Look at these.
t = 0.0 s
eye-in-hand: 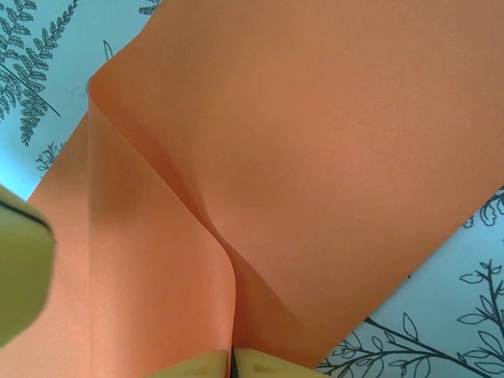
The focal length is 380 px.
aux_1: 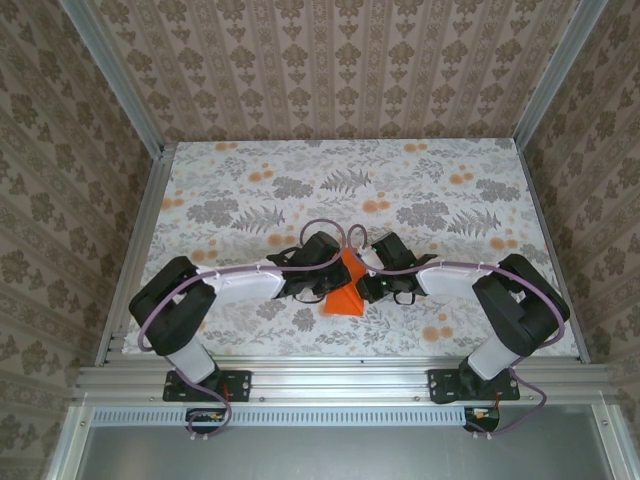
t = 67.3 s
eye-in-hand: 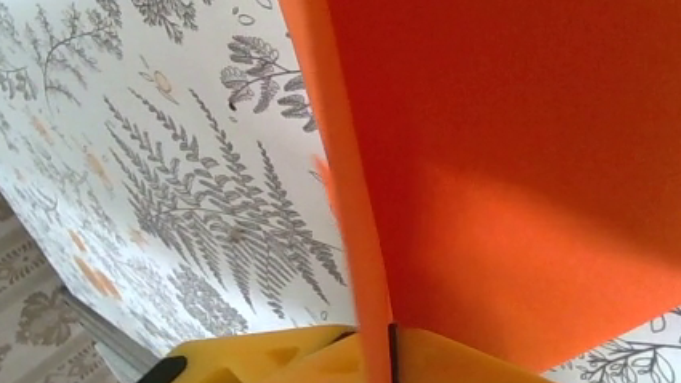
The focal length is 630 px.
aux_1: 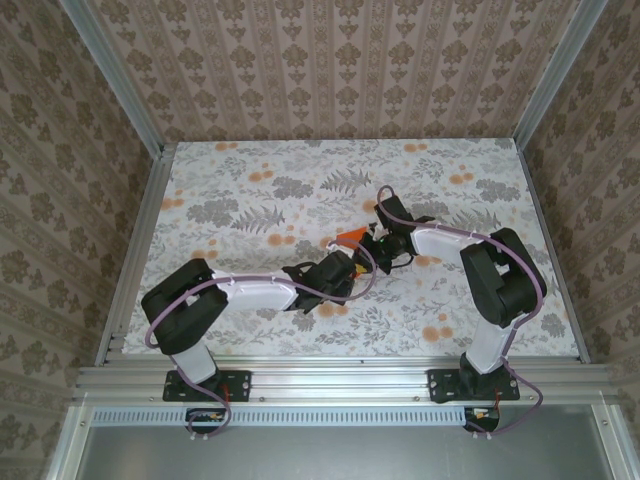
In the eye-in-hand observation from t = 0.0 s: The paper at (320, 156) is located 56 millimeters from the end effector's fingertips.
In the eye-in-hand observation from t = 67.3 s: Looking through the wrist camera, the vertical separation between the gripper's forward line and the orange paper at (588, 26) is 48 millimeters up.
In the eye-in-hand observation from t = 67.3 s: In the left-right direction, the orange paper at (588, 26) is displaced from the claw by 26 millimeters right.
